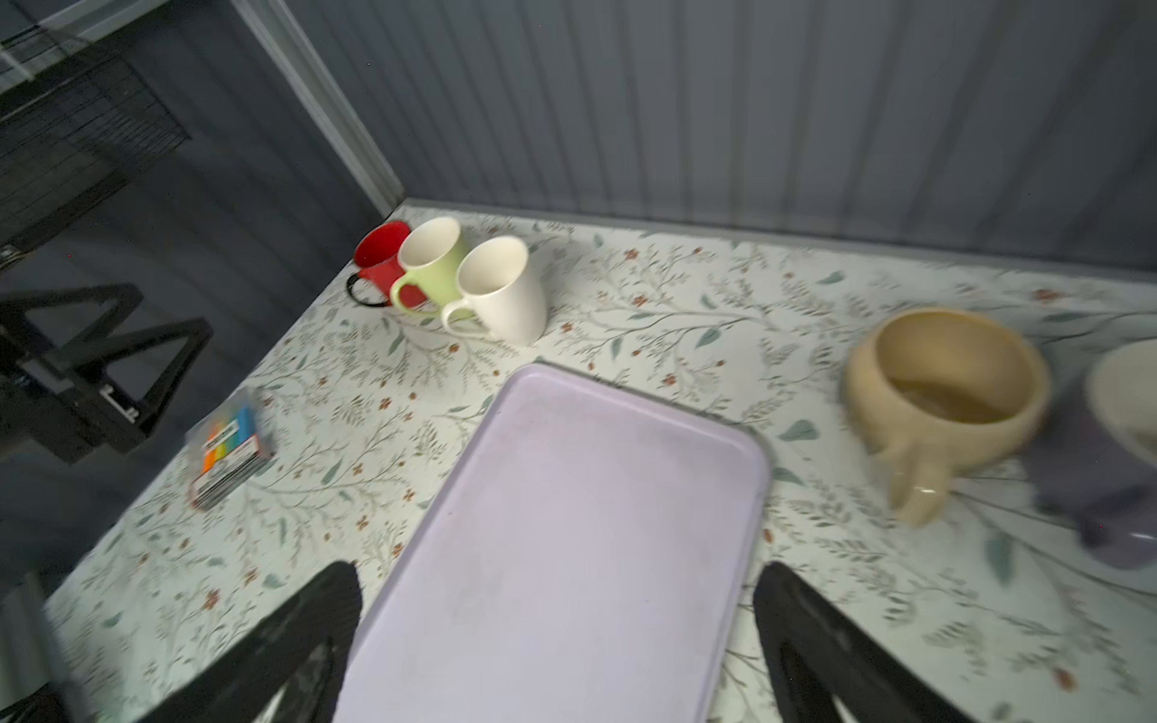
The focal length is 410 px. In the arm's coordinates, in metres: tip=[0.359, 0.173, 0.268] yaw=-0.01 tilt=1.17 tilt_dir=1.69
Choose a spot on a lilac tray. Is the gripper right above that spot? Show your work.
Lilac tray: at (563, 532)
Going straight down, the gripper lands at: (653, 663)
Error right in the picture ≈ -0.064 m
Error up in the picture ≈ 0.088 m
Picture right, in the arm's axes = (cos(yaw), sin(yaw)) = (cos(-0.01), sin(-0.01)) = (1.000, -0.010)
Picture up, in the arm's axes = (-sin(yaw), cos(yaw)) = (0.010, 1.000)
Move = error right * picture right + error up * picture up = -0.064 * (1.000, -0.010) + 0.088 * (0.010, 1.000) = (-0.063, 0.089) m
Target = tip + move = (0.359, 0.173) + (-0.063, 0.089) = (0.296, 0.262) m
Length of the move = sqrt((-0.063)^2 + 0.089^2) = 0.109 m
Lined up (within 0.02 m)? 0.109 >= 0.02, so no
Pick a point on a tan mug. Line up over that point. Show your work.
Tan mug: at (944, 389)
Going straight down, the gripper lands at: (653, 663)
Error right in the picture ≈ 0.243 m
Error up in the picture ≈ 0.149 m
Picture right, in the arm's axes = (cos(yaw), sin(yaw)) = (cos(-0.01), sin(-0.01)) = (1.000, -0.010)
Picture up, in the arm's axes = (-sin(yaw), cos(yaw)) = (0.010, 1.000)
Move = error right * picture right + error up * picture up = 0.243 * (1.000, -0.010) + 0.149 * (0.010, 1.000) = (0.244, 0.147) m
Target = tip + move = (0.359, 0.173) + (0.244, 0.147) = (0.603, 0.320) m
Length of the move = sqrt(0.244^2 + 0.147^2) = 0.285 m
Already lined up (within 0.02 m)? 0.285 >= 0.02, so no
